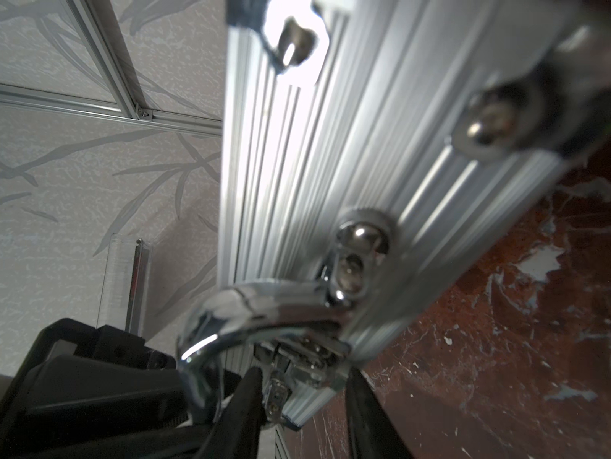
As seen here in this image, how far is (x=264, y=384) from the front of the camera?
4.21 inches

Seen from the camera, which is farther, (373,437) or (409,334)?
(409,334)

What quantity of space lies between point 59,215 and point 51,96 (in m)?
0.261

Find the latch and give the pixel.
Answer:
(310,357)

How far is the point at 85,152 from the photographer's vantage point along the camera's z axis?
618 millimetres

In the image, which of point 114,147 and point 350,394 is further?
point 114,147

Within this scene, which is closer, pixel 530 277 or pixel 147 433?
pixel 147 433

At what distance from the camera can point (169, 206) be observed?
66.1 cm

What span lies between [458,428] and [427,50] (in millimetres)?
218

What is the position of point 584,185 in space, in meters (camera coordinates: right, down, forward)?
(0.128, -0.019, 0.121)

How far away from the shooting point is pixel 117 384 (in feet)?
0.333

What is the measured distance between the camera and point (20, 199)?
56.3 cm

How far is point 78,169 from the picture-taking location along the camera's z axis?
0.608 metres

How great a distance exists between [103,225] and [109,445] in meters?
0.674

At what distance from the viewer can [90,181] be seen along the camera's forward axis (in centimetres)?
61.2

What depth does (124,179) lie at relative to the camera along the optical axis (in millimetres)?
636

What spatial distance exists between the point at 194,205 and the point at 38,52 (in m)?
0.393

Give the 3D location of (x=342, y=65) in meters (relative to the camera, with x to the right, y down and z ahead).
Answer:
(0.007, -0.028, 0.047)
